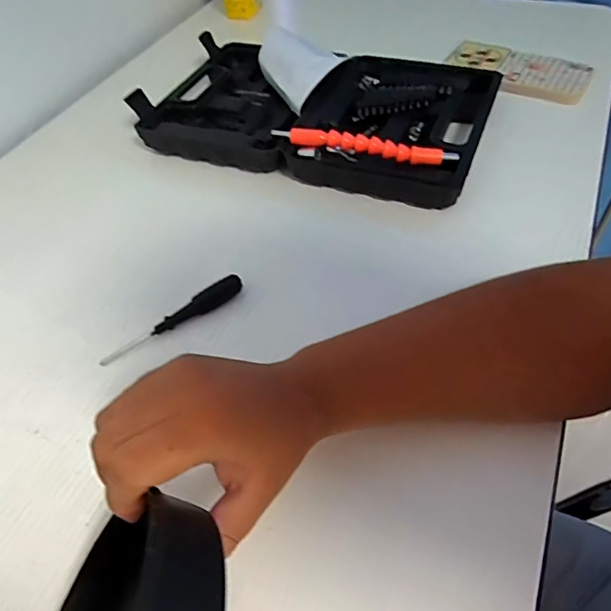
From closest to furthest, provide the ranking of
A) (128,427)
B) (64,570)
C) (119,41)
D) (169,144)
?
(128,427)
(64,570)
(169,144)
(119,41)

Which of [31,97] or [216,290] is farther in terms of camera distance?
[31,97]

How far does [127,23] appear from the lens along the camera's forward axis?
114.0cm

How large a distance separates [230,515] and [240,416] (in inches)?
1.71

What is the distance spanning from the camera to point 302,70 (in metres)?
0.528

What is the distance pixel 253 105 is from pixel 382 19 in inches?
18.15

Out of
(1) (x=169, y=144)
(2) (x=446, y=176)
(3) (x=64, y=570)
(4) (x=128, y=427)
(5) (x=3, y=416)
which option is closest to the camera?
(4) (x=128, y=427)

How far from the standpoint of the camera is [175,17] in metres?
1.095

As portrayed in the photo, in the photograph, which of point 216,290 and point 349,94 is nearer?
point 216,290

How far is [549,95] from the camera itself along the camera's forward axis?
0.543 meters

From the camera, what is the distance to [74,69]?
124.9 centimetres

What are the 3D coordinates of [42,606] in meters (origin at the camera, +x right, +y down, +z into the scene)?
(-0.141, 0.162, 0.263)

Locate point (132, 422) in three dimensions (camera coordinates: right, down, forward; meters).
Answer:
(-0.075, 0.050, 0.212)

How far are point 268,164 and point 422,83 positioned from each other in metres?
0.201

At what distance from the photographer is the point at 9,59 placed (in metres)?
1.206

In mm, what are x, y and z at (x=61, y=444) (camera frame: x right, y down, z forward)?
(-160, 92, 323)

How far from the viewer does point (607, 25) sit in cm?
79.1

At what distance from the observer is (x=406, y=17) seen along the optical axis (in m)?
0.830

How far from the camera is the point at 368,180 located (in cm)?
43.3

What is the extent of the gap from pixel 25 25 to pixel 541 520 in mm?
1414

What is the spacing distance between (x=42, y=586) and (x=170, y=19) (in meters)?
1.166

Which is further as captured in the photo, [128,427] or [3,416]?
[3,416]

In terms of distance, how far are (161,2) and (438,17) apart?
25.03 inches
